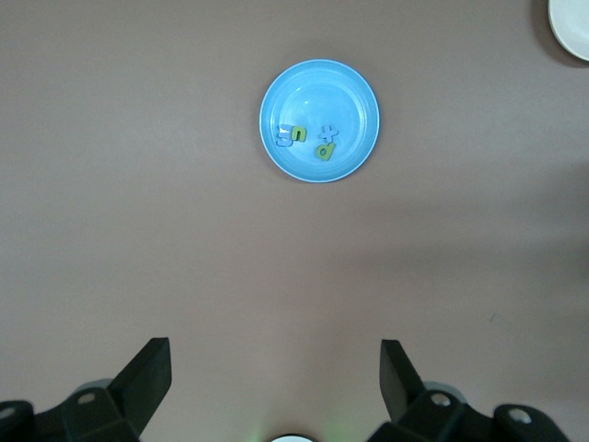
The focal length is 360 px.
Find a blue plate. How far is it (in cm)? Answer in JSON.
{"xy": [319, 119], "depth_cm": 60.8}
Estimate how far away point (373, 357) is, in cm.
68.3
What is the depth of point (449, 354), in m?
0.68
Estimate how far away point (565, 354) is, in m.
0.67
